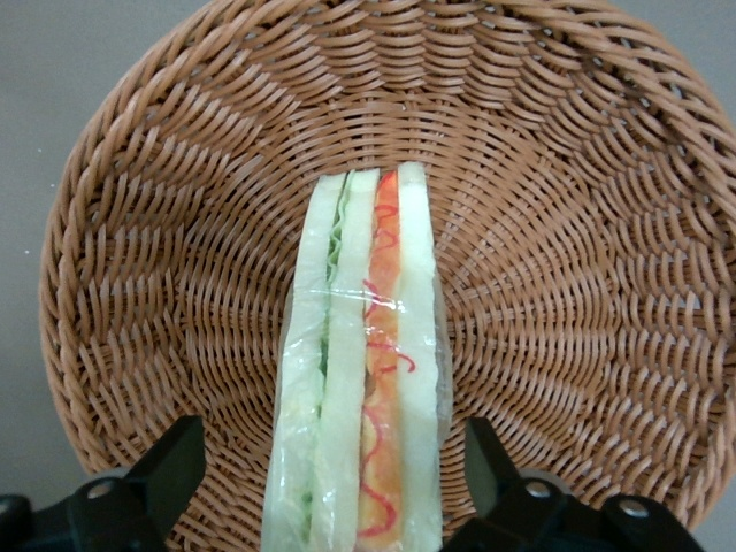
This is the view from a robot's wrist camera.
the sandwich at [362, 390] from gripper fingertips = 3.6 cm
